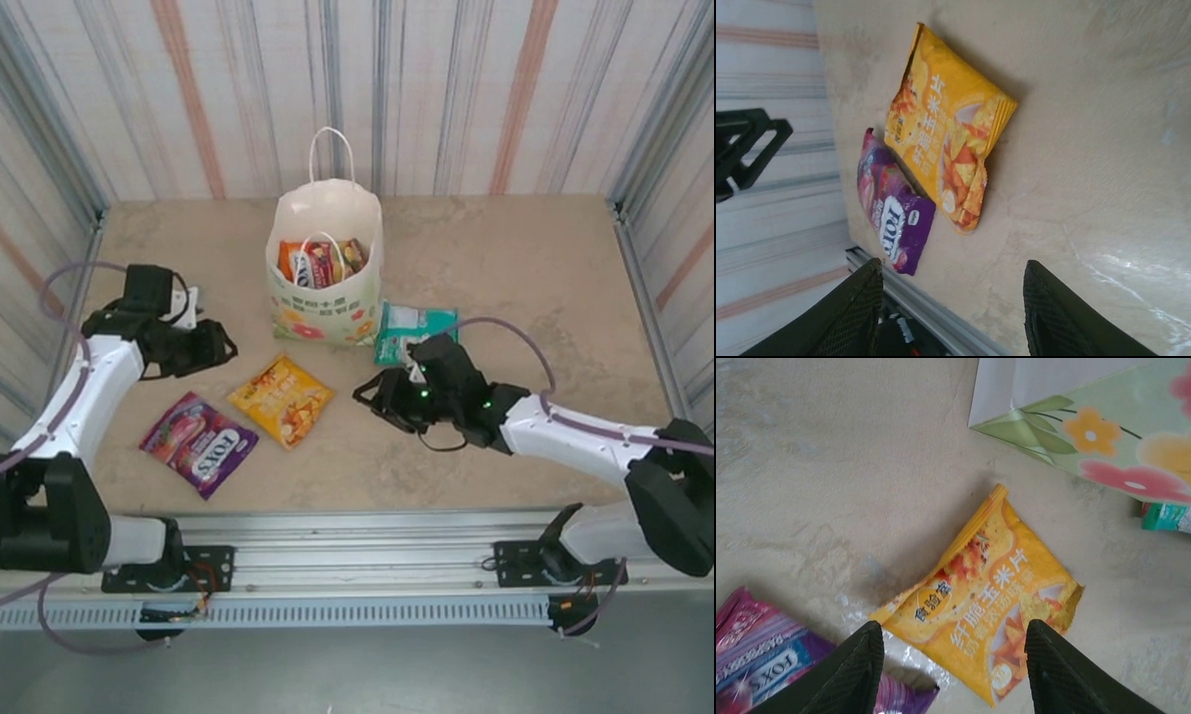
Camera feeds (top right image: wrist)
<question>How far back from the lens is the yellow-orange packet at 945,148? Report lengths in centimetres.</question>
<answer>24.5 cm.</answer>
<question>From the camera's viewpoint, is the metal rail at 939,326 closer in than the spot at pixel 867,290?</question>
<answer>No.</answer>
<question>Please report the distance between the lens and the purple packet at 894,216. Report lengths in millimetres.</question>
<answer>331 mm.</answer>
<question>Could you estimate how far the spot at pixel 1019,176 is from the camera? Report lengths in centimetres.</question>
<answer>20.7 cm.</answer>
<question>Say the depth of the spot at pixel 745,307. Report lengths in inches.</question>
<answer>22.9 in.</answer>
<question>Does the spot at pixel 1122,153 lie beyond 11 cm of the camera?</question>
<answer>Yes.</answer>
